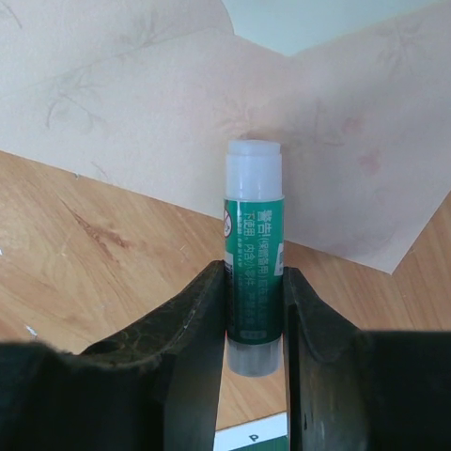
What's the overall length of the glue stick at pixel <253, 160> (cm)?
7.8
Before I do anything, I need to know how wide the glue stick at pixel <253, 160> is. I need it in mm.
18
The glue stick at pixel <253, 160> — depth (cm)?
12.1
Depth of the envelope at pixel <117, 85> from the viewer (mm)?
125
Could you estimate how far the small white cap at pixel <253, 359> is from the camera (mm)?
134
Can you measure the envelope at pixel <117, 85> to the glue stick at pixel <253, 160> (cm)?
4.9
